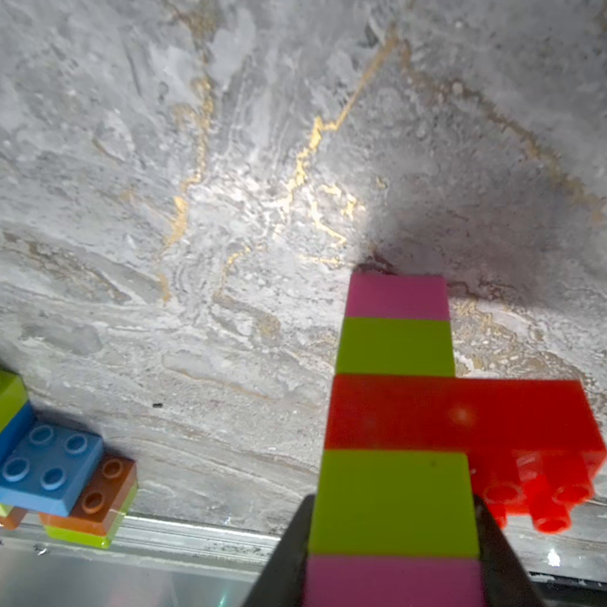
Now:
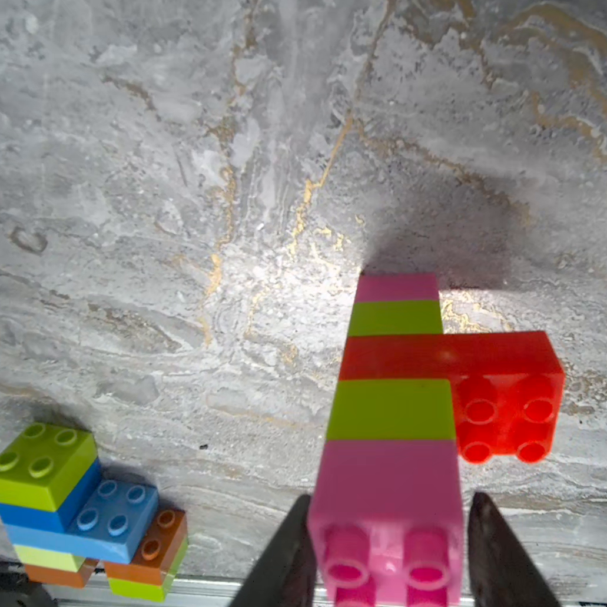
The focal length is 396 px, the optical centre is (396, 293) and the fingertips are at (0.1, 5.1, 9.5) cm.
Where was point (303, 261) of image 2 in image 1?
[298, 222]
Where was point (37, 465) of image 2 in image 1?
out of view
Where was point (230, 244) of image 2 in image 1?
[201, 186]
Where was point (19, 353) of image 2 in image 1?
out of view
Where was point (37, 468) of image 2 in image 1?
out of view
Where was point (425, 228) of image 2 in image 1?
[465, 208]
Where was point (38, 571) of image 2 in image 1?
out of view
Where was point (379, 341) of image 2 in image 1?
[376, 385]
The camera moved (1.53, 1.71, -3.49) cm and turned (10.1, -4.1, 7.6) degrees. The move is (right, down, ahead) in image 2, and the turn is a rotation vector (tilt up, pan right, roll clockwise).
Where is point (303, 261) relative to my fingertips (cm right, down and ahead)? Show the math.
Match in image 1: (298, 222)
Lens distortion: small
With the camera's turn undone = (298, 222) rotated by (-10.1, 4.1, -7.6) degrees = (325, 304)
Disparity in y = 304 - 261 = 43 px
Pixels from centre = 304 - 293 = 11 px
Depth = (focal length * move down - pixels from centre * move ahead) / disparity = (396 * 1.71 - 11 * (-3.49)) / 43 = (677.16 - (-38.39)) / 43 = 715.55 / 43 = 16.6 cm
Right of the camera = (x - centre x) * depth / focal length = (303 - 396) * 16.6 / 396 = -3.9 cm
Down from the camera = (y - centre y) * depth / focal length = (261 - 293) * 16.6 / 396 = -1.3 cm
Offset = (right, down, depth) - fingertips = (-3.9, -1.3, 16.6) - (0.1, 5.1, 9.5) = (-4.0, -6.4, 7.1) cm
Is that point where the fingertips would close? no
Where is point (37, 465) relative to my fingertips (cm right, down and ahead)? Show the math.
Match in image 1: out of view, so can't triangulate
Depth by eye ≈ 19.0 cm
Right of the camera ≈ -17.2 cm
Down from the camera ≈ 7.8 cm
Offset = (right, down, depth) - fingertips = (-17.2, 7.8, 19.0) - (0.1, 5.1, 9.5) = (-17.3, 2.7, 9.5) cm
Is that point where the fingertips would close? no
